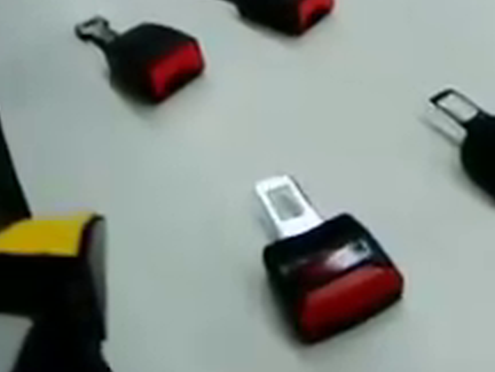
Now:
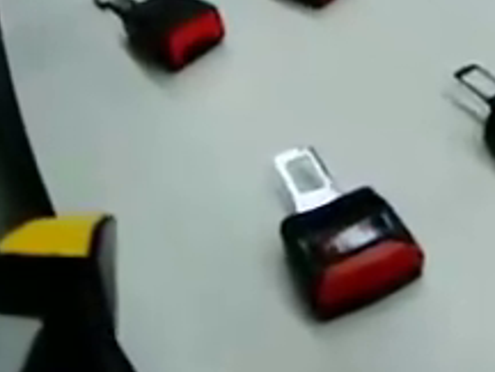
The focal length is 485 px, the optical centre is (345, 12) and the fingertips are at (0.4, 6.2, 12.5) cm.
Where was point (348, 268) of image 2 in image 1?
[330, 293]
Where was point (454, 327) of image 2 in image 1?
[436, 347]
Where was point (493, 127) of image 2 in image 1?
[470, 150]
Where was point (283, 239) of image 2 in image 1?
[265, 266]
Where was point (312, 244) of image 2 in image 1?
[295, 270]
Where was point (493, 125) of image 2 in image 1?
[470, 148]
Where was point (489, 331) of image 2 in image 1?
[471, 351]
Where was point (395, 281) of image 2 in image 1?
[376, 304]
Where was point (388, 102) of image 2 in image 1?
[366, 128]
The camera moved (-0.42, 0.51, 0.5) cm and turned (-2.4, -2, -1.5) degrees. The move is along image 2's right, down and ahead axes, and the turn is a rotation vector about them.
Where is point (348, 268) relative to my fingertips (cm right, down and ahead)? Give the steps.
Same point in image 1: (330, 293)
Lens distortion: too large to triangulate
Depth by eye ≈ 16.5 cm
Right of the camera ≈ 0.1 cm
Down from the camera ≈ 9.6 cm
From the fingertips = (right, down, depth) − fingertips = (0.1, 9.6, 16.5) − (0.4, 6.2, 12.5) = (-0.3, 3.4, 4.0) cm
Would closing now pinch that exact spot? no
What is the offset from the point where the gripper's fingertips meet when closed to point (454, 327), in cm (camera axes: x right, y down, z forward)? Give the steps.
Same point in image 1: (436, 347)
Lens distortion: too large to triangulate
Depth by eye ≈ 16.2 cm
Right of the camera ≈ 4.4 cm
Down from the camera ≈ 12.6 cm
From the fingertips = (right, down, depth) − fingertips = (4.4, 12.6, 16.2) − (0.4, 6.2, 12.5) = (4.0, 6.4, 3.7) cm
Would closing now pinch that exact spot? no
